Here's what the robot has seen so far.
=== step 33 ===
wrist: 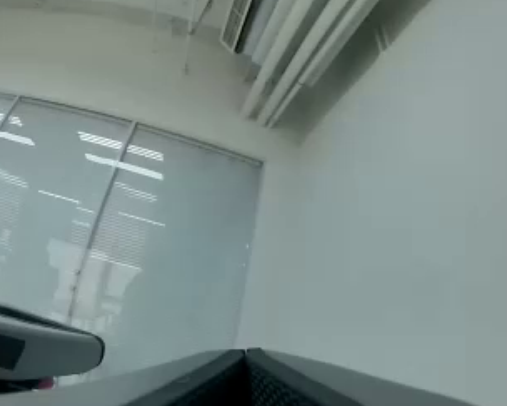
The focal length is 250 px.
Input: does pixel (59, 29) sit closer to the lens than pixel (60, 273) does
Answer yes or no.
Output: no
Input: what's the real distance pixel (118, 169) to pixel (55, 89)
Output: about 0.97 meters
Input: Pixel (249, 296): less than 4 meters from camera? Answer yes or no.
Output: yes
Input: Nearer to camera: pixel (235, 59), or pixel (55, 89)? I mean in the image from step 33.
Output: pixel (55, 89)
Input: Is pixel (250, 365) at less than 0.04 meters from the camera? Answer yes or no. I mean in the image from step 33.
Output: no
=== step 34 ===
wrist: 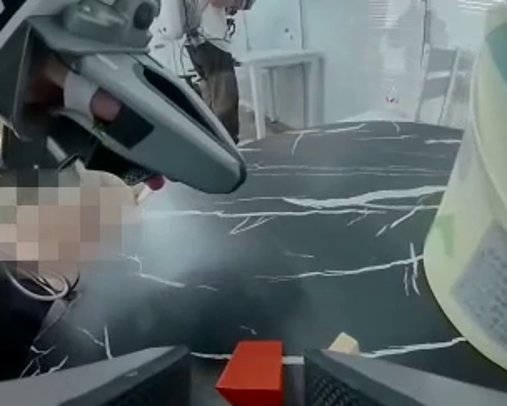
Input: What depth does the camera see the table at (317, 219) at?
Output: about 0.25 meters
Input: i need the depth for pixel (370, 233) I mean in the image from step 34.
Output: about 0.23 meters
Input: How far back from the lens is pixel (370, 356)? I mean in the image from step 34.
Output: about 0.14 meters
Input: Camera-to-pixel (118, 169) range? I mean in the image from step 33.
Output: about 1.68 meters
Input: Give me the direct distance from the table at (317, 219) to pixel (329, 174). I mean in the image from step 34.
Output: about 0.09 meters
